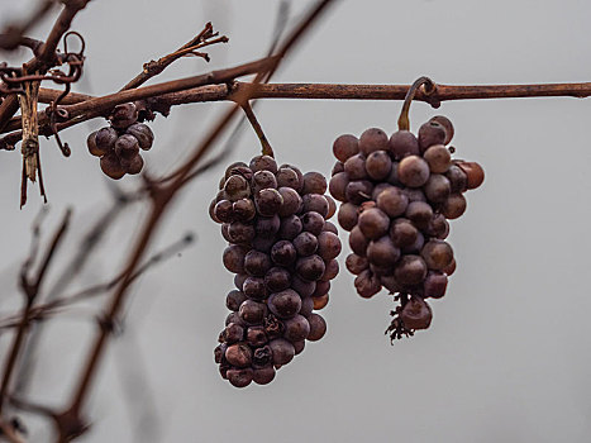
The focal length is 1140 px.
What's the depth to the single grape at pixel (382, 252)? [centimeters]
It's roughly 46.8 centimeters from the lens.
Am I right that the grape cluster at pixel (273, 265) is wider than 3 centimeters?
Yes.
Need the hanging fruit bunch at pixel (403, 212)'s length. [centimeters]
Roughly 10.5 centimeters at its longest.
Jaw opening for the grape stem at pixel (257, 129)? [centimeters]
Around 0.4 centimeters, I'd say.
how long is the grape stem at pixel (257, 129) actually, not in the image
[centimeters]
3.1 centimeters or so.
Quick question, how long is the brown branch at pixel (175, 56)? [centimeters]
It's 5.8 centimeters long.
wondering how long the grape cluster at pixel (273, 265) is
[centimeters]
Approximately 10.4 centimeters.
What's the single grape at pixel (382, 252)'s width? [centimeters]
The single grape at pixel (382, 252): about 1.4 centimeters.
